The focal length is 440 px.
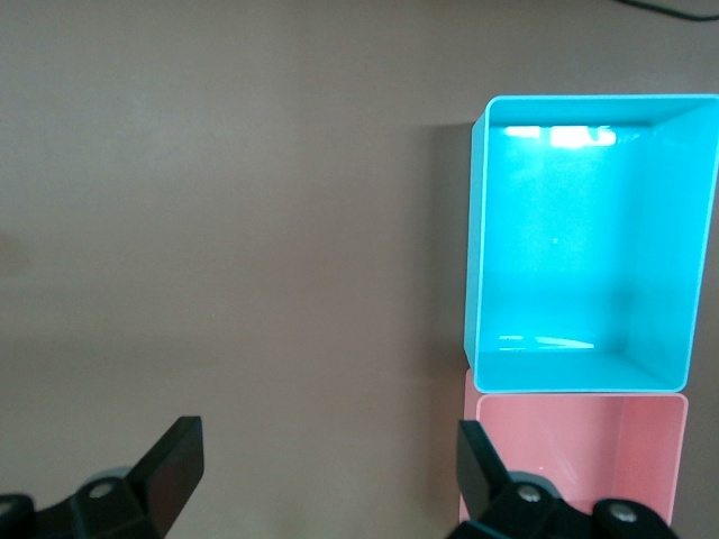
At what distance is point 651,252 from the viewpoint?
53.6 centimetres

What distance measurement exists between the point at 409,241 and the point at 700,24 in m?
0.424

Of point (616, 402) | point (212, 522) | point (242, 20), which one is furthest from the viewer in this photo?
point (212, 522)

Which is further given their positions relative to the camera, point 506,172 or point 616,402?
point 616,402

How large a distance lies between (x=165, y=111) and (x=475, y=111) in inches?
15.10

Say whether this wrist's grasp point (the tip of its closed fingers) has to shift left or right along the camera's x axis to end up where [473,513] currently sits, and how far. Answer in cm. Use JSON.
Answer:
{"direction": "right", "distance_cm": 4.3}

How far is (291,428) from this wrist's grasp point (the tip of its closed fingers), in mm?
483

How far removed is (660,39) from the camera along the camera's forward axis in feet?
1.680

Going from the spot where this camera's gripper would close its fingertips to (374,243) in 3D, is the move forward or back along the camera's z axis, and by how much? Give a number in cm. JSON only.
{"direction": "forward", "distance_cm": 39.8}

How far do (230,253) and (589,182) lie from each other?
1.535ft

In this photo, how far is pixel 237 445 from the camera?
0.617 m

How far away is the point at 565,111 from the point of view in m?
0.484

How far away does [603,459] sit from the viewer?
612 millimetres

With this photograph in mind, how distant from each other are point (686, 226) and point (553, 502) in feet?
1.657

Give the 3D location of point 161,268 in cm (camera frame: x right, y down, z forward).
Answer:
(-26.6, -0.3, 57.3)

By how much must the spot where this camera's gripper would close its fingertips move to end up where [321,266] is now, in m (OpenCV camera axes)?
(-0.042, -0.066, 0.405)

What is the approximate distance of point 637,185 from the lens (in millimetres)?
547

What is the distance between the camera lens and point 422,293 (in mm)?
573

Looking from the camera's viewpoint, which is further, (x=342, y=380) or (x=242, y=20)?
(x=342, y=380)

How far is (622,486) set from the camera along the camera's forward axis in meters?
0.605

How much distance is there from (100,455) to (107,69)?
529mm

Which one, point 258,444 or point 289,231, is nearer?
point 289,231

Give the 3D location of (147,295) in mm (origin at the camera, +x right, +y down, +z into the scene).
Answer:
(-288, 33, 580)

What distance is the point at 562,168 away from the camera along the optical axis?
0.545m

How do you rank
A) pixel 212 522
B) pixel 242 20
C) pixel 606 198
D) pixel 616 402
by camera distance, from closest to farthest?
pixel 242 20
pixel 606 198
pixel 616 402
pixel 212 522

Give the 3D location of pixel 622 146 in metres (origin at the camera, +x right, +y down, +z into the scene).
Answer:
(0.326, -0.156, 0.539)

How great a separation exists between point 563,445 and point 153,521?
627mm
